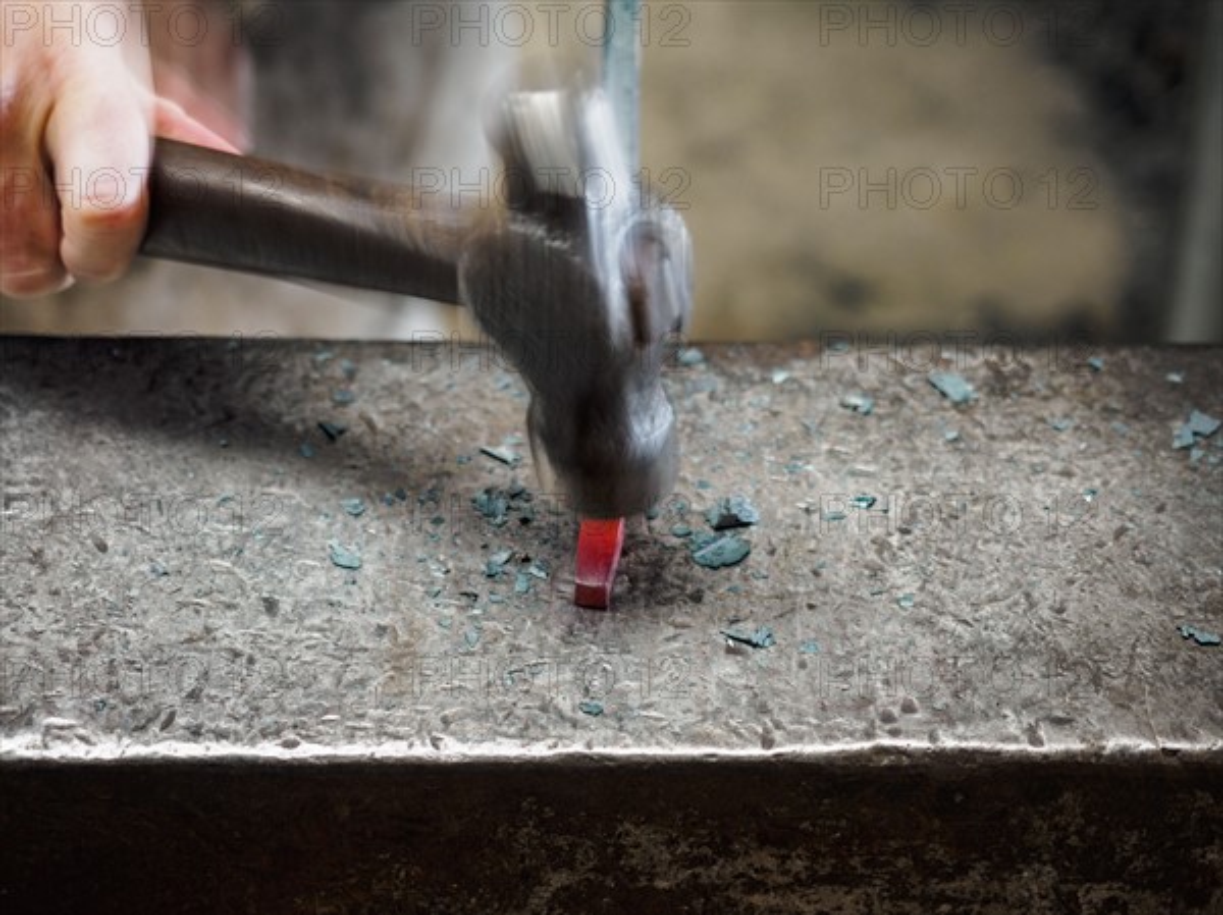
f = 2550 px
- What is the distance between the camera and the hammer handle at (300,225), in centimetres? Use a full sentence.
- The hammer handle at (300,225) appears at a camera distance of 73.0 centimetres.
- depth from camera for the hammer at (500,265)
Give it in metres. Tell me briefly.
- The hammer at (500,265) is at a depth of 0.667 metres.
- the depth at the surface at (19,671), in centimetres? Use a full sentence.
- In camera coordinates, the surface at (19,671) has a depth of 67.7 centimetres.
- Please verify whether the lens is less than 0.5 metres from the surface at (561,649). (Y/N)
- N
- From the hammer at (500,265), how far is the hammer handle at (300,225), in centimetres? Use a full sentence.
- The actual distance between the hammer at (500,265) and the hammer handle at (300,225) is close to 8.9 centimetres.
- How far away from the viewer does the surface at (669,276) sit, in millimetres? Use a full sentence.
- The distance from the camera to the surface at (669,276) is 668 millimetres.
